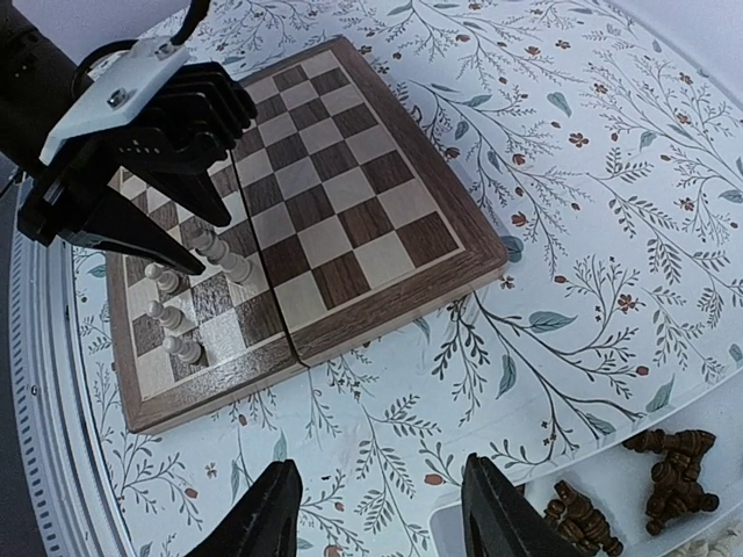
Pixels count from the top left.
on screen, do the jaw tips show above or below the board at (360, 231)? below
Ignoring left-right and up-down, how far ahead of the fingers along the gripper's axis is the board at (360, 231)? approx. 182 millimeters
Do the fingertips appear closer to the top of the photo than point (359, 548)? yes
